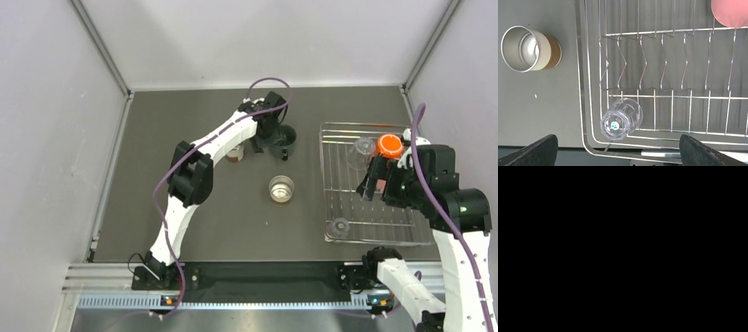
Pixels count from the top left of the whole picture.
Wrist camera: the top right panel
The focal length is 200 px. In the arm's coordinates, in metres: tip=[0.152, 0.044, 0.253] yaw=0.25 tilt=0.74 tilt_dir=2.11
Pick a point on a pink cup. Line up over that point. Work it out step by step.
Pink cup: at (742, 2)
Where the gripper would land: (653, 100)
Error right in the picture ≈ 0.109 m
Error up in the picture ≈ 0.129 m
Picture right, in the arm's axes = (cos(yaw), sin(yaw)) = (cos(0.25), sin(0.25)) = (0.969, 0.247)
Picture up, in the arm's axes = (-sin(yaw), cos(yaw)) = (-0.247, 0.969)
Move = error right × picture right + error up × picture up = 0.109 × (0.969, 0.247) + 0.129 × (-0.247, 0.969) = (0.074, 0.152) m
Goal = tip + move = (0.152, 0.044) + (0.074, 0.152) = (0.226, 0.196) m
Length of the move = √(0.074² + 0.152²) = 0.169 m
Lined up before moving (within 0.02 m)? 0.169 ≥ 0.02, so no
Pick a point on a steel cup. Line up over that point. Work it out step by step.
Steel cup: at (530, 47)
Where the gripper would land: (653, 100)
Error right in the picture ≈ -0.240 m
Error up in the picture ≈ 0.099 m
Picture right, in the arm's axes = (cos(yaw), sin(yaw)) = (cos(0.25), sin(0.25)) = (0.969, 0.247)
Picture up, in the arm's axes = (-sin(yaw), cos(yaw)) = (-0.247, 0.969)
Move = error right × picture right + error up × picture up = -0.240 × (0.969, 0.247) + 0.099 × (-0.247, 0.969) = (-0.257, 0.037) m
Goal = tip + move = (0.152, 0.044) + (-0.257, 0.037) = (-0.105, 0.081) m
Length of the move = √((-0.257)² + 0.037²) = 0.260 m
Lined up before moving (within 0.02 m)? 0.260 ≥ 0.02, so no
